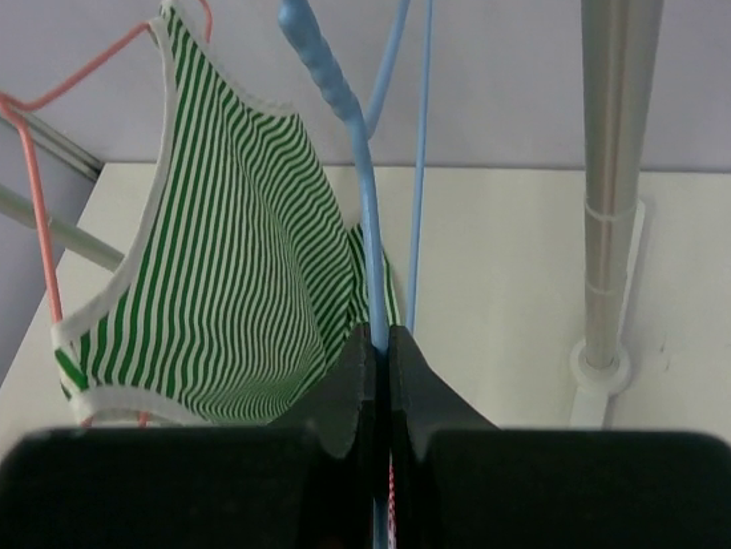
Q1. The point at (526, 242) — depth? Measure in centimeters.
A1. 59

Q2. Camera-wise, the point at (609, 149) or the point at (687, 73), which is closer?
A2. point at (609, 149)

Q3. Tell me the distance between the point at (687, 73) and the point at (443, 249). Measure in centimeters.
A3. 30

Q4. Compute the depth of the point at (443, 249) in camera coordinates. Measure in centimeters.
A4. 62

Q5. Determine the additional camera distance of the point at (279, 245) over the point at (73, 493). Measure in centimeters.
A5. 44

Q6. For the log: distance between the point at (609, 149) and the point at (526, 242)? Measure in centimeters.
A6. 43

Q7. Find the distance between the point at (568, 53) and the camera. Measure in centimeters.
A7. 44

Q8. Estimate how far the point at (73, 493) lies from the point at (279, 245) in the physical scene. Measure in centimeters.
A8. 45

